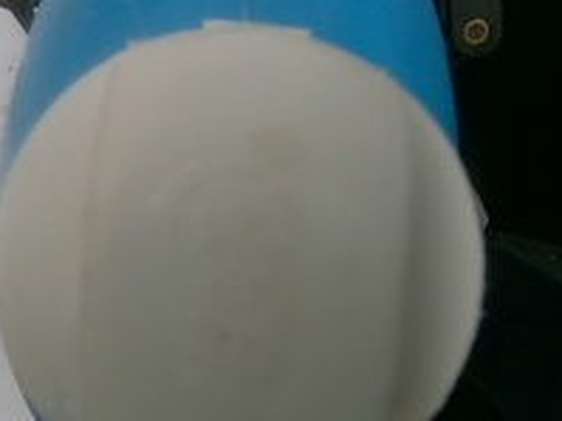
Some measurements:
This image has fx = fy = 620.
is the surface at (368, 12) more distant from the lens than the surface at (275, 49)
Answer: yes
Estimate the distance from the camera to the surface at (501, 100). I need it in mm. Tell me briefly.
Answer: Approximately 478 mm.
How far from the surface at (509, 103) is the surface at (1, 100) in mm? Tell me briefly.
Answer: About 350 mm, straight-line.
